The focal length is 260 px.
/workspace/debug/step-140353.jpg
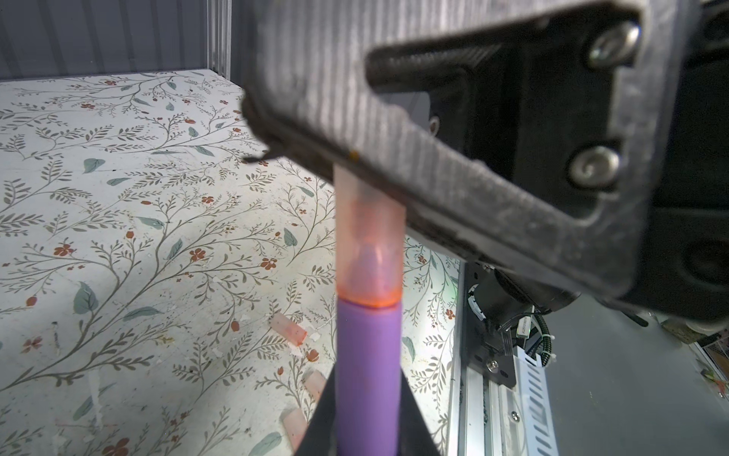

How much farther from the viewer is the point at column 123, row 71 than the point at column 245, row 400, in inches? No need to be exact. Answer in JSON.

{"result_in": 12}

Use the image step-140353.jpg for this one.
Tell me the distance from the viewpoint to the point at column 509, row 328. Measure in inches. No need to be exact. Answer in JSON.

{"result_in": 14}

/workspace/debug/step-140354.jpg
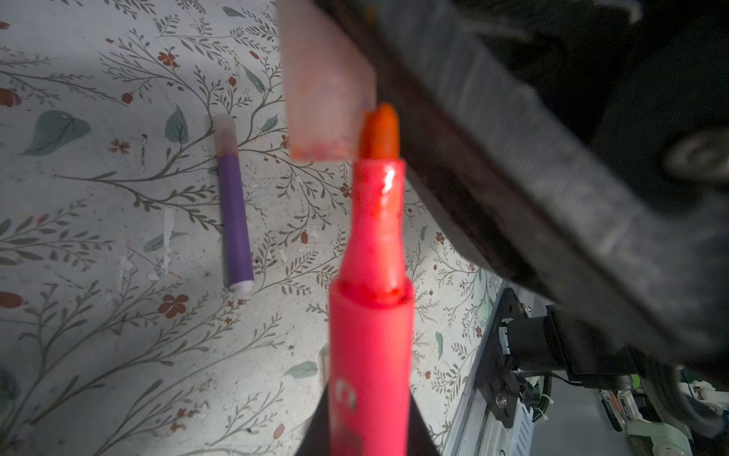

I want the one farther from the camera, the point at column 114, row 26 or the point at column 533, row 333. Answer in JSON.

{"result": "point at column 533, row 333"}

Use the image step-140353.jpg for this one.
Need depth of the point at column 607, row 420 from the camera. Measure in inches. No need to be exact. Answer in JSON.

{"result_in": 13}

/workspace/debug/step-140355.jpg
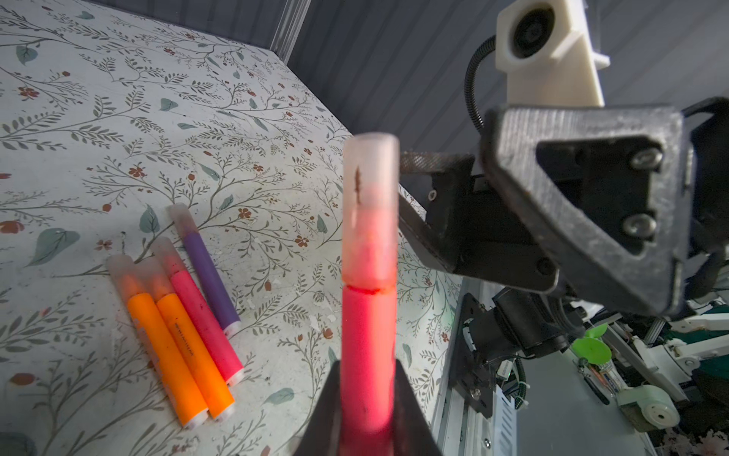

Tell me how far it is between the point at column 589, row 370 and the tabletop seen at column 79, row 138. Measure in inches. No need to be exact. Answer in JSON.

{"result_in": 39}

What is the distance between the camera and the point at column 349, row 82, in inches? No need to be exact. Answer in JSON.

{"result_in": 27}

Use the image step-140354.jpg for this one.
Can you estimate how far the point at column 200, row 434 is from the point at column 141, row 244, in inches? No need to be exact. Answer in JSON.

{"result_in": 4}

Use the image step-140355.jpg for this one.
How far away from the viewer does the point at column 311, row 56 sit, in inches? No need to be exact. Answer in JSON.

{"result_in": 28}

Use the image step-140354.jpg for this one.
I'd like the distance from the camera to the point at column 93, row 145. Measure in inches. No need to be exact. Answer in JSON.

{"result_in": 6}

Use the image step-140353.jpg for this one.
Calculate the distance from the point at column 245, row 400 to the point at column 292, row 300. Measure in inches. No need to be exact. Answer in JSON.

{"result_in": 4}

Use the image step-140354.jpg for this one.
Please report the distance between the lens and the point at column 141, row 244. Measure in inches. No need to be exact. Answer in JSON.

{"result_in": 6}

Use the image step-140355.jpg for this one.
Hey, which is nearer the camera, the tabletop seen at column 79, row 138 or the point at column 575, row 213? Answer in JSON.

{"result": "point at column 575, row 213"}

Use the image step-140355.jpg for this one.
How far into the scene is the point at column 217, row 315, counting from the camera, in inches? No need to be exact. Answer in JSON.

{"result_in": 9}

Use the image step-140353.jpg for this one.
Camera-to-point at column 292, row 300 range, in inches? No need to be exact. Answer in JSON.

{"result_in": 11}

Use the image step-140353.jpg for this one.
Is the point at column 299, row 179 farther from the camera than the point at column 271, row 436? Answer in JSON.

{"result": true}

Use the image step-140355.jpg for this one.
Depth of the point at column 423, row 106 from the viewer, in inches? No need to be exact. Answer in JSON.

{"result_in": 24}

